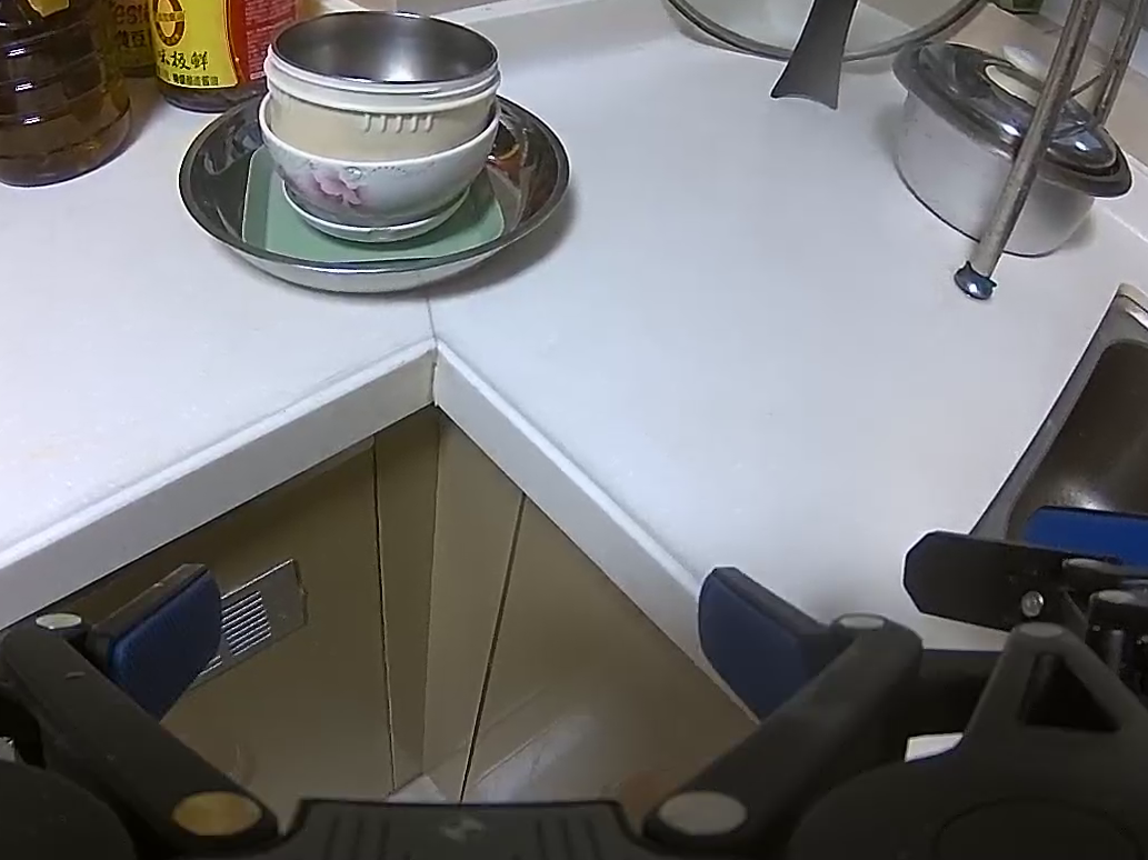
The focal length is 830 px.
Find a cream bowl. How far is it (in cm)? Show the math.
Position in the image: (342, 190)
Endpoints: (272, 157), (474, 177)
Span in the image = sqrt((474 - 272)^2 + (177 - 157)^2) = 203 px
Real span ≈ 9.9 cm
Depth = focal length * real span / span in the image = 830 * 9.9 / 203 = 40.5 cm
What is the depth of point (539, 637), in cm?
48.3
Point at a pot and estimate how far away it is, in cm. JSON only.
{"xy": [966, 119], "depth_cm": 44.3}
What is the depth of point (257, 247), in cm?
38.5
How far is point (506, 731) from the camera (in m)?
0.61
